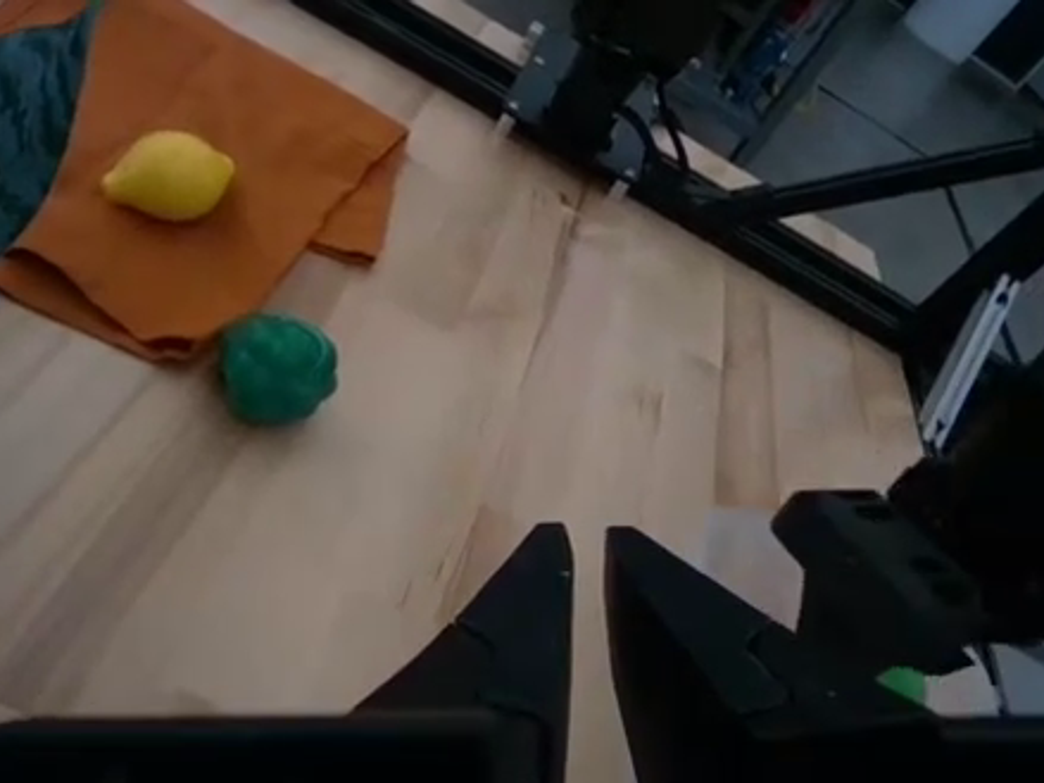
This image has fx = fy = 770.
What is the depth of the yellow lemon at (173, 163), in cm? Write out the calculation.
Physical size ≈ 4.4 cm
Endpoints: (149, 213), (188, 135)
Apparent size = √((188 - 149)² + (213 - 135)²) = 87 px
Distance from the camera = focal length × physical size / apparent size = 770 × 4.4 / 87 = 38.9 cm
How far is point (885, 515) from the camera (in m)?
0.237
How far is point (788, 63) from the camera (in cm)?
326.2
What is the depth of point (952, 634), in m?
0.207
